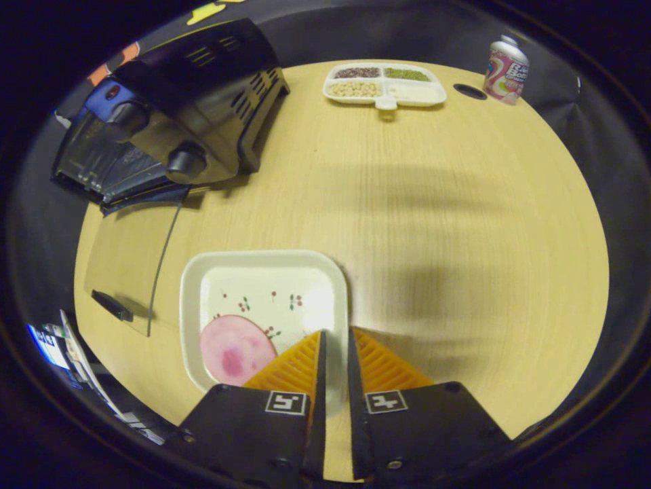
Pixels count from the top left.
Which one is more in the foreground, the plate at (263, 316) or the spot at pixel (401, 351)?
The spot at pixel (401, 351), it seems.
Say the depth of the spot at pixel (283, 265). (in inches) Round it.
Roughly 6 in from the viewpoint.
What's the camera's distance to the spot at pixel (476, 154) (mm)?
Close to 165 mm.
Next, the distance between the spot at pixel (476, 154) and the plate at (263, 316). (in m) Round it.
Approximately 0.27 m.
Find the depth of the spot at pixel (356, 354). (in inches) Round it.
Its depth is about 4 in.
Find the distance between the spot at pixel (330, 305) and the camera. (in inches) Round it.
I'd say 6 in.
